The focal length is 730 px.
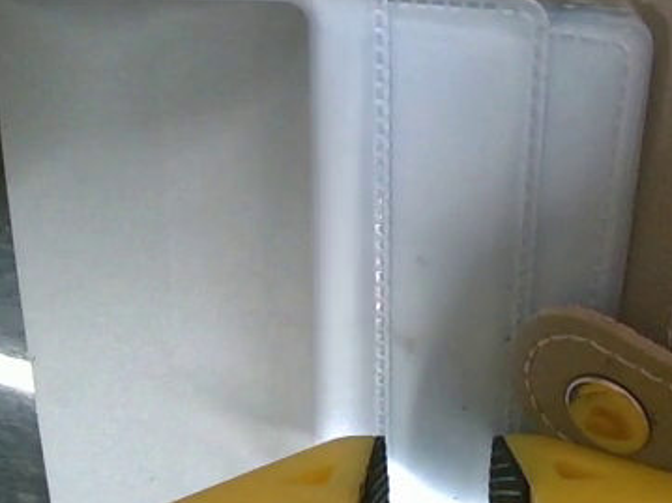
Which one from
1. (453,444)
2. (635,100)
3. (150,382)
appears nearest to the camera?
(635,100)

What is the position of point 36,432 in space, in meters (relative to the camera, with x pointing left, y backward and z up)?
(0.052, -0.139, -0.032)

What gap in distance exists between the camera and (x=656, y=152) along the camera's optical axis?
72mm

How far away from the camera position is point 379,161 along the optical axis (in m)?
0.085

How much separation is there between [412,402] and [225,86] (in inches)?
1.82

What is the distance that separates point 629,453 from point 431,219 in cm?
3.4

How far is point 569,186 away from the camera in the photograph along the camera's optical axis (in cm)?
7.6

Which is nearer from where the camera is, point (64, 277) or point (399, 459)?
point (399, 459)

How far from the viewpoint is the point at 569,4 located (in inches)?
2.81

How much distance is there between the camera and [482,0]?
7.5 cm

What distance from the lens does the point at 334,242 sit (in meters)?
0.092

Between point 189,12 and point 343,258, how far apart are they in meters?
0.036

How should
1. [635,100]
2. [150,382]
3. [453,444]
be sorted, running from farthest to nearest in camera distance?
1. [150,382]
2. [453,444]
3. [635,100]

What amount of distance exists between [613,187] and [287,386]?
0.052m

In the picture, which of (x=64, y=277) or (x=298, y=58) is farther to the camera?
(x=64, y=277)

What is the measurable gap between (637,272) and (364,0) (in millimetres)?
43

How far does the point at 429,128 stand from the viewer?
3.20 inches

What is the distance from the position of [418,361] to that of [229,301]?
2.8 centimetres

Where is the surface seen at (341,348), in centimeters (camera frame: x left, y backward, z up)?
(-0.1, -9.6, -1.2)

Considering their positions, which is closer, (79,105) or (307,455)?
(307,455)

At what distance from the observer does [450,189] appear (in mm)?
82

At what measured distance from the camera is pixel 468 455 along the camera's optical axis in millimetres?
93

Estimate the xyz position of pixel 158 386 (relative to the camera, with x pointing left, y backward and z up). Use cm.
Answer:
(2.6, -11.6, -2.0)
